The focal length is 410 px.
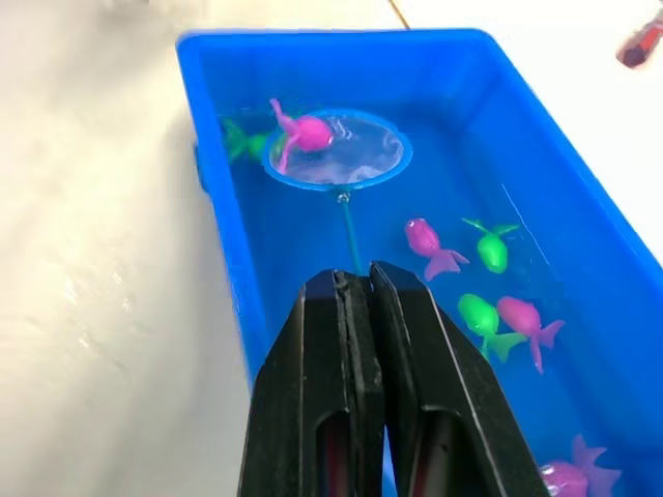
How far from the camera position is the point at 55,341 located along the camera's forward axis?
19.2 cm

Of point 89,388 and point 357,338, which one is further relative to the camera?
point 89,388

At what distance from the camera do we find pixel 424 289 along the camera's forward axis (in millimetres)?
74

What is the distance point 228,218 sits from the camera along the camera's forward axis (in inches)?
6.48

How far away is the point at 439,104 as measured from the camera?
279mm

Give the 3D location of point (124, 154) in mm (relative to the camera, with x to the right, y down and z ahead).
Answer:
(-127, -56, 248)

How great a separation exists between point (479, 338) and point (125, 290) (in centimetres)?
18.2

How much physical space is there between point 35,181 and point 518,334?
0.279 metres

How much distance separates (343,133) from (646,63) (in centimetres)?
42.0

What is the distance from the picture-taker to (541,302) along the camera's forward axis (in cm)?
22.2

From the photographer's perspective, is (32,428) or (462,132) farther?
(462,132)

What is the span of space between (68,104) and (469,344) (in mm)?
299

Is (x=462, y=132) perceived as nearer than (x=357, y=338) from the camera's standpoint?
No

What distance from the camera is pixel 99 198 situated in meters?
0.230

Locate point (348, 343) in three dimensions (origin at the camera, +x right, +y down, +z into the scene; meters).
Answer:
(0.003, 0.016, 0.065)

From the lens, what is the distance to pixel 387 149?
0.676 feet

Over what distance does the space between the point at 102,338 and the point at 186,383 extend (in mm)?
48

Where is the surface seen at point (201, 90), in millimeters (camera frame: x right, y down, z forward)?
(-65, -78, 202)

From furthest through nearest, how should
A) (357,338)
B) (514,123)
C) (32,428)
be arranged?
(514,123) > (32,428) > (357,338)

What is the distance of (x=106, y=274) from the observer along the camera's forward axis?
0.210 metres

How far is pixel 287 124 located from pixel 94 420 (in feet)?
0.544

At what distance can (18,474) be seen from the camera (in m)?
0.165

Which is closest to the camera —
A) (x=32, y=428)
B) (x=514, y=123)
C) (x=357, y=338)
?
(x=357, y=338)
